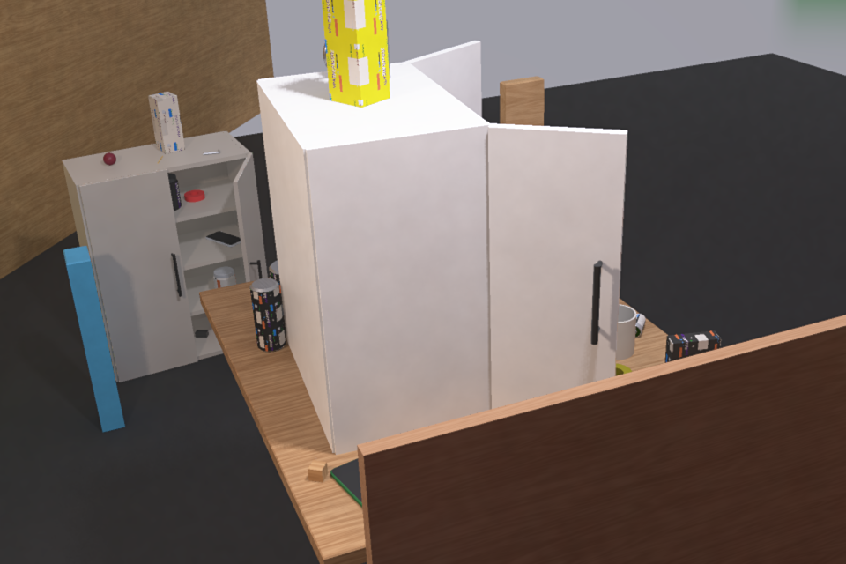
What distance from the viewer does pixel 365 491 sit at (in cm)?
101.8

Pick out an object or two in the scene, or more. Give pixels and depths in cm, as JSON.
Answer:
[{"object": "block", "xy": [317, 471], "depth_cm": 152.8}]

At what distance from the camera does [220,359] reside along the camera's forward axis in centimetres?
364.2

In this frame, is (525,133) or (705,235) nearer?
(525,133)

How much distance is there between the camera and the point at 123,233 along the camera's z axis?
3.327m

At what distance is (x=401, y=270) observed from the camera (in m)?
1.496

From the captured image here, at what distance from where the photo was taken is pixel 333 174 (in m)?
1.401

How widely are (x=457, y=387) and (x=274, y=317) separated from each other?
431 mm

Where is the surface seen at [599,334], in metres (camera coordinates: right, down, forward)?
(0.269, 0.080, 1.530)

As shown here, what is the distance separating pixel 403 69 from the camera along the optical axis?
1.750 m

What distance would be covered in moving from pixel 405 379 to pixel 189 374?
2144 mm

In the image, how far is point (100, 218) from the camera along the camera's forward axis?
3.272 m

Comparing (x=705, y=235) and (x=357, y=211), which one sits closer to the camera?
(x=357, y=211)

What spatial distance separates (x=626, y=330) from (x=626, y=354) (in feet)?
0.171

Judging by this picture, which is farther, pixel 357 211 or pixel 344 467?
pixel 344 467

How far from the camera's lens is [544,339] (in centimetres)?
156.3

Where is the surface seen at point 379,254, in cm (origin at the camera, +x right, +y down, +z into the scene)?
(-6.4, -4.1, 147.4)

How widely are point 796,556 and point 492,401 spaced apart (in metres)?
0.520
